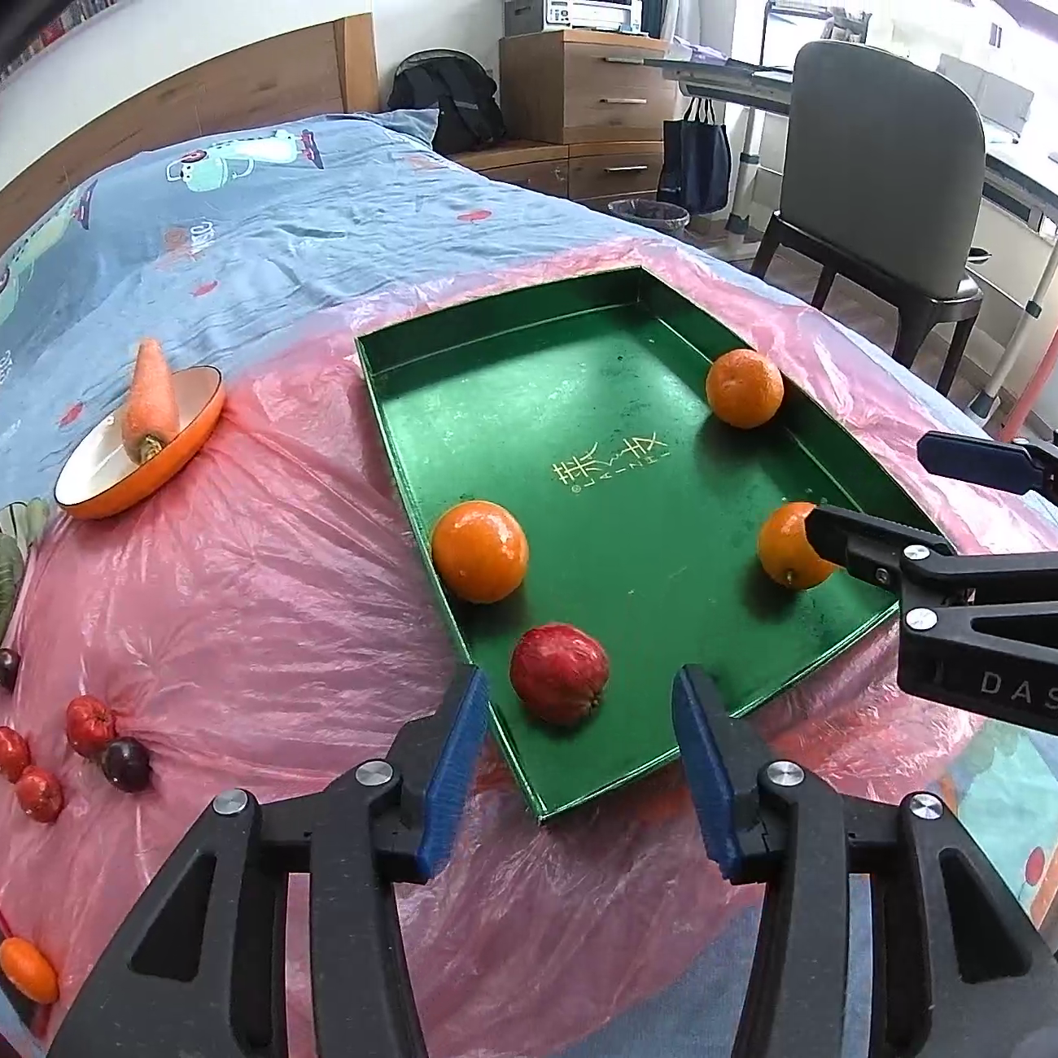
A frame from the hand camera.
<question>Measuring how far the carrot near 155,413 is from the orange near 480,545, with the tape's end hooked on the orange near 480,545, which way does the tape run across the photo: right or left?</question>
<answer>Left</answer>
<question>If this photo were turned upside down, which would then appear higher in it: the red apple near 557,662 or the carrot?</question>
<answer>The red apple</answer>
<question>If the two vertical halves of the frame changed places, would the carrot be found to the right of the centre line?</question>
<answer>Yes</answer>
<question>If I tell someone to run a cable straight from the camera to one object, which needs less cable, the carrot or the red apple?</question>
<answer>The red apple</answer>
